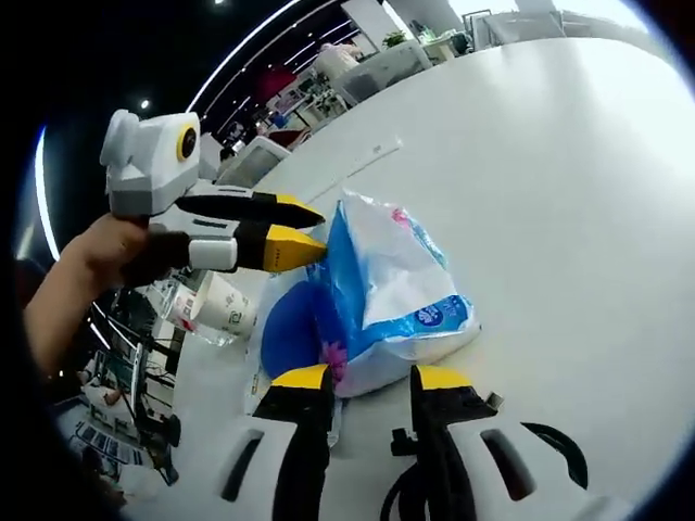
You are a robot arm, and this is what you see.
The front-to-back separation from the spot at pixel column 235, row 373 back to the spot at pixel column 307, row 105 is 121.5 in.
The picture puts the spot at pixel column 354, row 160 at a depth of 15.3 in.
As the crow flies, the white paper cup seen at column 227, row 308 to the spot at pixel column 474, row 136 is 14.8 in.
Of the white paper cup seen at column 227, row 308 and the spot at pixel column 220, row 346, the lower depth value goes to the white paper cup seen at column 227, row 308.
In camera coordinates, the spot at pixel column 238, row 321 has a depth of 9.9 in.
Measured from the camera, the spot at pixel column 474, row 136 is 9.3 in away.
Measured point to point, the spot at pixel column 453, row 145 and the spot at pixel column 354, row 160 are 7.8 in apart.
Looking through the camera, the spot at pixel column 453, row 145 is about 9.8 in away.
